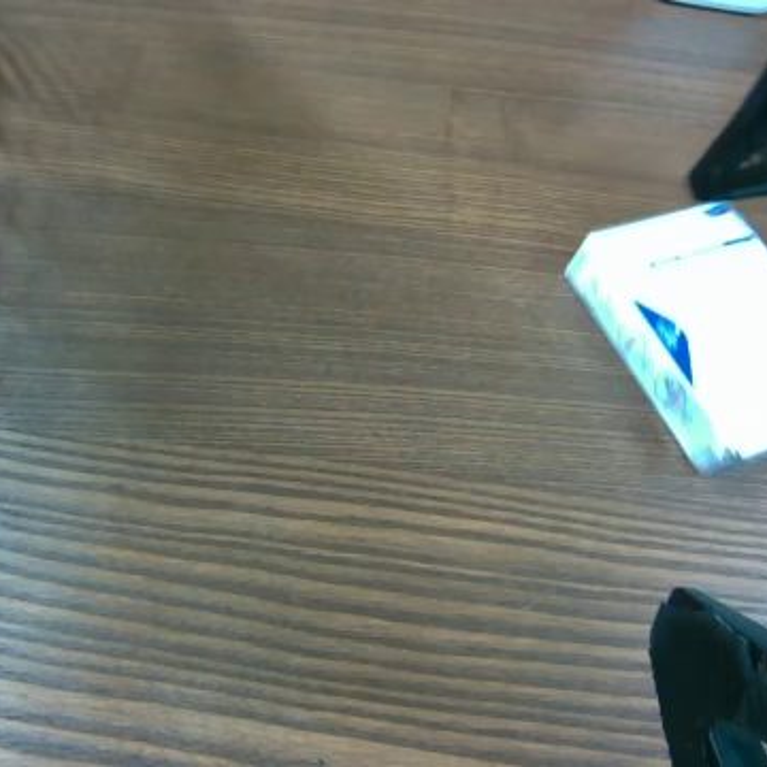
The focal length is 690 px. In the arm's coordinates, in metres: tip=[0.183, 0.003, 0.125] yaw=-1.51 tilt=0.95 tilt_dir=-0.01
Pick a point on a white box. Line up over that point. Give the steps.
White box: at (748, 371)
Going straight down, the gripper lands at: (252, 700)
Offset right in the image: about 0.188 m
Offset up in the image: about 0.119 m
Image right, in the arm's axes = (cos(yaw), sin(yaw)) = (cos(-1.51), sin(-1.51)) = (0.061, -0.998)
Image up, in the arm's axes = (-sin(yaw), cos(yaw)) = (0.998, 0.061)
Move = offset right * image right + offset up * image up = 0.188 * (0.061, -0.998) + 0.119 * (0.998, 0.061) = (0.130, -0.180) m
Target = tip + move = (0.183, 0.003) + (0.130, -0.180) = (0.313, -0.177) m
Distance to move = sqrt(0.130^2 + (-0.180)^2) = 0.222 m
Lined up already (within 0.02 m)? 0.222 >= 0.02, so no
